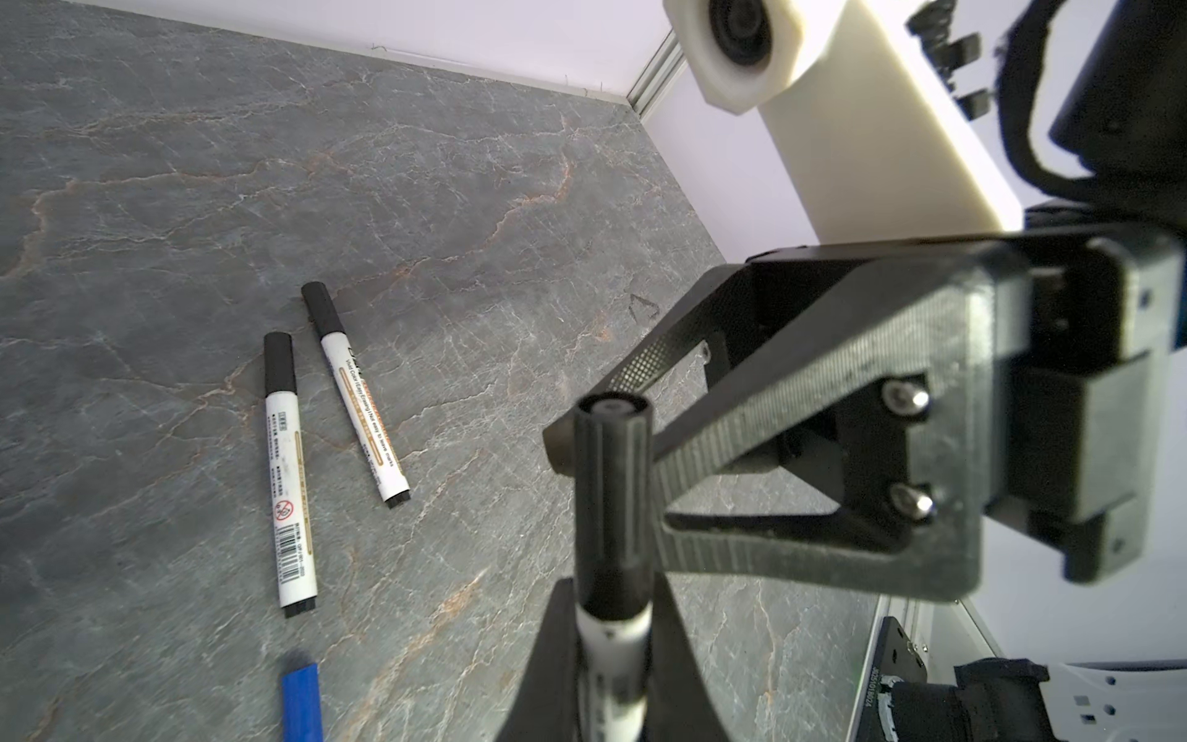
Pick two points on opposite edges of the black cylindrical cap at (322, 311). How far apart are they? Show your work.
Real size ≈ 3.2 cm
Opposite edges: (310, 282), (331, 332)
Size in the image = sqrt((331 - 310)^2 + (332 - 282)^2) = 54 px
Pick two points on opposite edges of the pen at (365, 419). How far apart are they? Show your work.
Real size ≈ 13.6 cm
Opposite edges: (311, 282), (399, 502)
Size in the image = sqrt((399 - 311)^2 + (502 - 282)^2) = 237 px
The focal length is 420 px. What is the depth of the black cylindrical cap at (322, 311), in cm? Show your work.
Depth = focal length * real size / size in the image = 420 * 3.2 / 54 = 24.9 cm
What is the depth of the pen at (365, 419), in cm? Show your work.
Depth = focal length * real size / size in the image = 420 * 13.6 / 237 = 24.1 cm
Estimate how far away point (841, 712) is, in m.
0.38
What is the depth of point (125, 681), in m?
0.16
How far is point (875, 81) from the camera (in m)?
0.09
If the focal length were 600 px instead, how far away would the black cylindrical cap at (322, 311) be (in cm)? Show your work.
Depth = focal length * real size / size in the image = 600 * 3.2 / 54 = 35.6 cm
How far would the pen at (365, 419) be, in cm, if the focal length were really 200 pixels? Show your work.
Depth = focal length * real size / size in the image = 200 * 13.6 / 237 = 11.5 cm
